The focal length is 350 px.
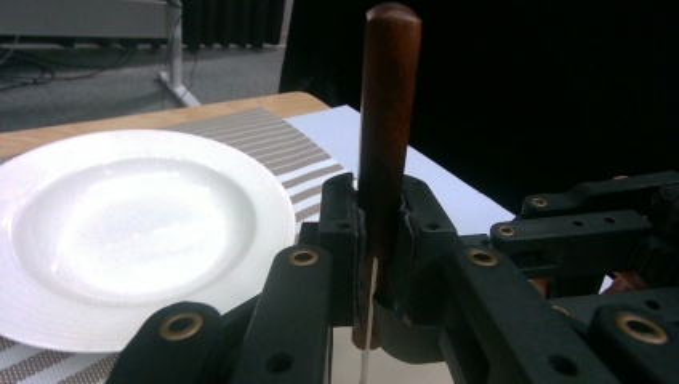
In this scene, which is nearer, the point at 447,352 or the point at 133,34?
the point at 447,352

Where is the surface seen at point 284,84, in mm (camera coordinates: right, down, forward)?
(-241, -471, 1508)

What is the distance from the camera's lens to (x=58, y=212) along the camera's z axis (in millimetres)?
251

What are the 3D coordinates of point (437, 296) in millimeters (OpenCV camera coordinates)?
(22, 24, 79)

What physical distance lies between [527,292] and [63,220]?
0.302 metres

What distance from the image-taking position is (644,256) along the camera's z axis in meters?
0.116

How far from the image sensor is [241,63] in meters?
2.179

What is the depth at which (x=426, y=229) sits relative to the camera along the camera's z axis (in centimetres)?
7.6

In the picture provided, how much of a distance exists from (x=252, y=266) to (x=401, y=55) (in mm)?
205

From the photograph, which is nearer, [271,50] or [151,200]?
[151,200]

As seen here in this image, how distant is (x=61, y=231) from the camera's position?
0.803 ft

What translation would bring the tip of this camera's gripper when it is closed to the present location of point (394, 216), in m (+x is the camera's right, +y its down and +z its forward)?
(0.005, -0.001, -0.024)

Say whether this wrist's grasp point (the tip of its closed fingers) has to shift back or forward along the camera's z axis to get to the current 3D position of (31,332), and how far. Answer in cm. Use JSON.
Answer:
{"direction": "forward", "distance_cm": 5.9}

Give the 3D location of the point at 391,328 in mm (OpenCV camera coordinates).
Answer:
(15, 40, 103)

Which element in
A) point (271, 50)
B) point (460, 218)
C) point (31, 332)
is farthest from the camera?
point (271, 50)

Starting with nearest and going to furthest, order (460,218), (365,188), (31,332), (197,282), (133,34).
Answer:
(365,188)
(31,332)
(197,282)
(460,218)
(133,34)

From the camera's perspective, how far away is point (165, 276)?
0.803 ft

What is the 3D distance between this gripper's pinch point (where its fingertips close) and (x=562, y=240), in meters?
0.066

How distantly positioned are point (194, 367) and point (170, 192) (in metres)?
0.286

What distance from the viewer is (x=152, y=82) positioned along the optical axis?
67.06 inches

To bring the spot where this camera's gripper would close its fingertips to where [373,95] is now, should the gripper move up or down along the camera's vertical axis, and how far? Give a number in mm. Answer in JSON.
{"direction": "up", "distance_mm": 29}

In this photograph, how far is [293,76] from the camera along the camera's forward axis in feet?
4.772

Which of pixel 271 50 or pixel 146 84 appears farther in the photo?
pixel 271 50

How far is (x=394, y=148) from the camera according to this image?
82mm

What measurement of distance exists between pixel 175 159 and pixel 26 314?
164 mm

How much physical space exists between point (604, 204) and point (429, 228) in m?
0.093

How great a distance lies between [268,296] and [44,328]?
0.188 meters
